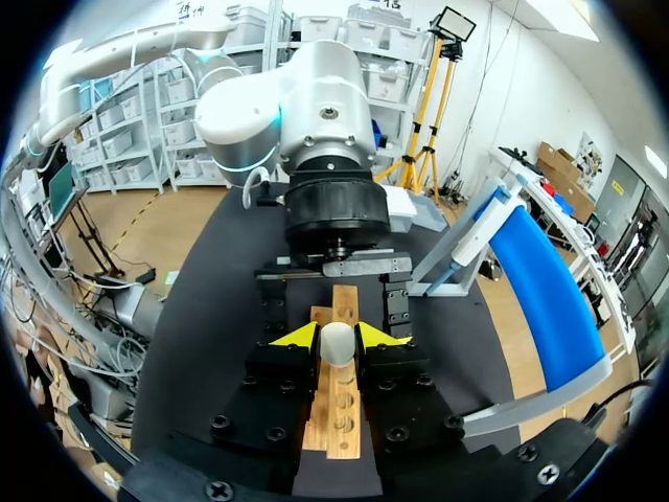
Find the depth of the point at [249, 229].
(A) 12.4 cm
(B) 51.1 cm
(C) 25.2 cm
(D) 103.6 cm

(B) 51.1 cm

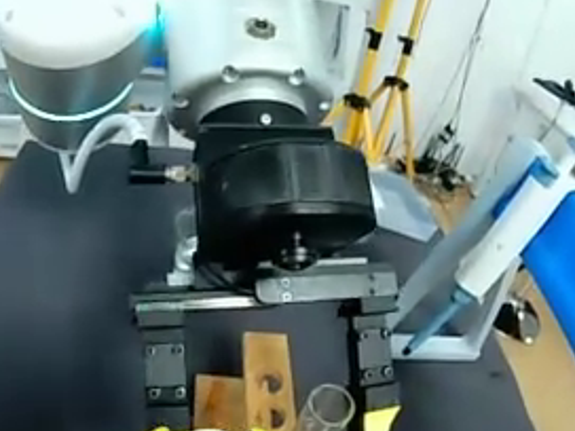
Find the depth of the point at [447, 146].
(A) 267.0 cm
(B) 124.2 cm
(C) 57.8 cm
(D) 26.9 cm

(A) 267.0 cm

